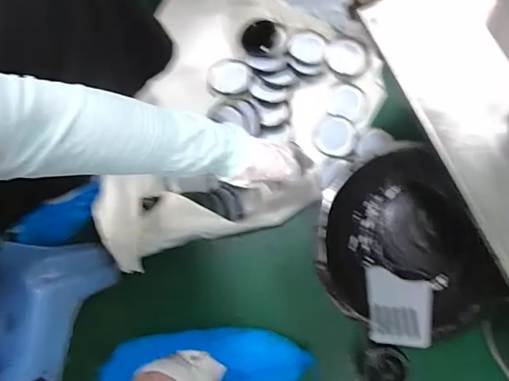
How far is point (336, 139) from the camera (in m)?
0.684
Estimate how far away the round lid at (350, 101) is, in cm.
70.2
